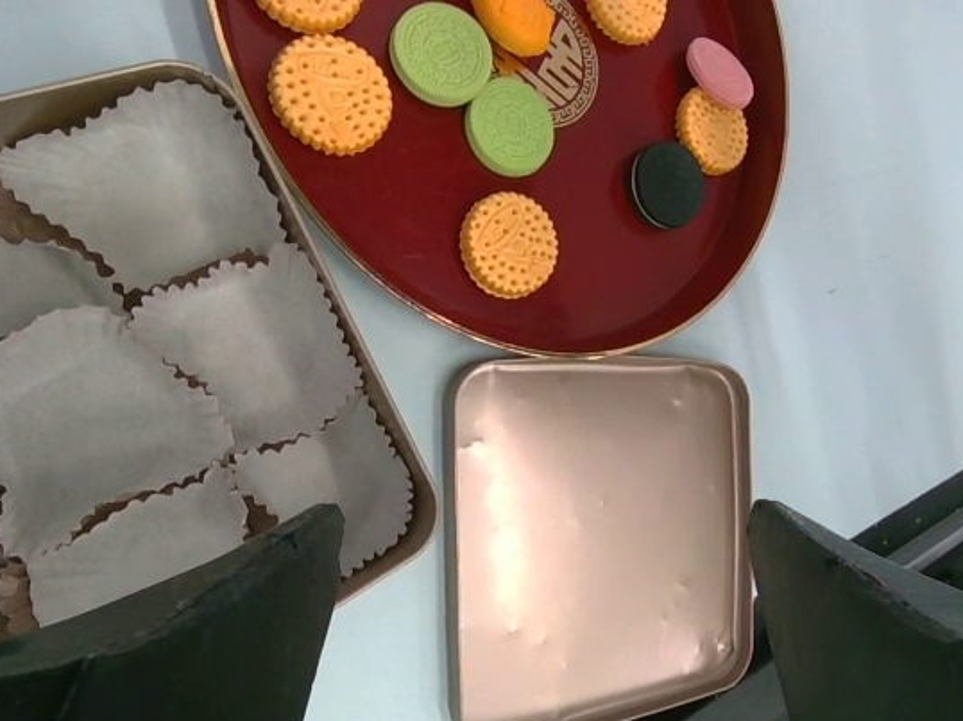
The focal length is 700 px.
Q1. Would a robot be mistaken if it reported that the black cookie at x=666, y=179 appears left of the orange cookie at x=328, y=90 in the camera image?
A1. Yes

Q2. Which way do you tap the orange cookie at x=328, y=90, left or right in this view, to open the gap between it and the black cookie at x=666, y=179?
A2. Left

